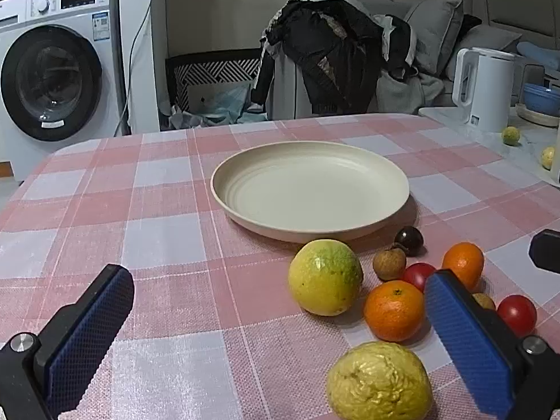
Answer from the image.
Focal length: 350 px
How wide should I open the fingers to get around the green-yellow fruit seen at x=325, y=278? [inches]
1.9 in

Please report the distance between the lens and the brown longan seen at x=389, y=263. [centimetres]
23.6 cm

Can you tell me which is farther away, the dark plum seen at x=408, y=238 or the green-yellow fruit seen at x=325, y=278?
The dark plum

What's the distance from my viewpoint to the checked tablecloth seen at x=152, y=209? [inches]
13.3 in

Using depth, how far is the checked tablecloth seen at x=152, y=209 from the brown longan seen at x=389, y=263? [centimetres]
23.4 cm

